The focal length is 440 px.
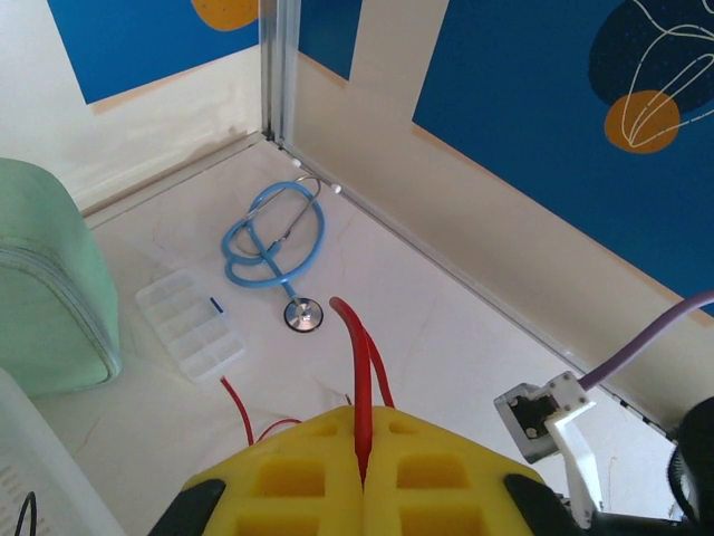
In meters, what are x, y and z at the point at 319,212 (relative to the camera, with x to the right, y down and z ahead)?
(-0.053, -0.076, 0.610)

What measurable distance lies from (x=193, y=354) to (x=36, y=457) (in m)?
0.17

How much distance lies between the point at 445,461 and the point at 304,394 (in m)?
0.41

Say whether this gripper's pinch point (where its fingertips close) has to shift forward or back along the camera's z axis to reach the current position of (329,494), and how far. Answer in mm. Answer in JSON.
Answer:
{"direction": "back", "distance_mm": 33}

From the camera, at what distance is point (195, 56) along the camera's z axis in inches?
21.84

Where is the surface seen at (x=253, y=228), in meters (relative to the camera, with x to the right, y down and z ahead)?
(-0.136, -0.051, 0.577)

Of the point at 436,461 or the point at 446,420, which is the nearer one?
the point at 436,461

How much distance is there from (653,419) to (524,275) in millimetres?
238

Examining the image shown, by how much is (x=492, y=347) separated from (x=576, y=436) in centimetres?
30.7

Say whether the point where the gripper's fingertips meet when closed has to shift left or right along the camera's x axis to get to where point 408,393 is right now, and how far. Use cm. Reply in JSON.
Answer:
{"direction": "right", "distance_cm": 5.5}

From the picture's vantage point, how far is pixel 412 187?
24.94 inches

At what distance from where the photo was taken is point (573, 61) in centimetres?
41.1

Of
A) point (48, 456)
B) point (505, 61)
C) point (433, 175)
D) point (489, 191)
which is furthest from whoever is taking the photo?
point (433, 175)

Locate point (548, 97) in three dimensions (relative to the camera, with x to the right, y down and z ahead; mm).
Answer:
(194, -173, 444)

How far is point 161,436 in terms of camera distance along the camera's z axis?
41.6 cm

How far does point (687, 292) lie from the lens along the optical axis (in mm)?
459

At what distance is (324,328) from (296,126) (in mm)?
380

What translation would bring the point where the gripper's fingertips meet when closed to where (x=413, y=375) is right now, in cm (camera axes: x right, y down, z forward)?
(6.1, 8.8, 40.3)

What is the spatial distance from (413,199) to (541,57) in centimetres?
26.3

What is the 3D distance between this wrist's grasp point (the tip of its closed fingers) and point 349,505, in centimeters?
3.6

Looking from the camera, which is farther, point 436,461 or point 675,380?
point 675,380

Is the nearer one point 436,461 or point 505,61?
point 436,461

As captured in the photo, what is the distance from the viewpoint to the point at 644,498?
0.46 meters

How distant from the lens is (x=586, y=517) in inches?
8.76

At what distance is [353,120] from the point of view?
2.092ft

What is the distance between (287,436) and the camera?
0.08 meters

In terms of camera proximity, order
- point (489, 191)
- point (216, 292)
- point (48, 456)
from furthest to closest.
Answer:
point (489, 191)
point (216, 292)
point (48, 456)
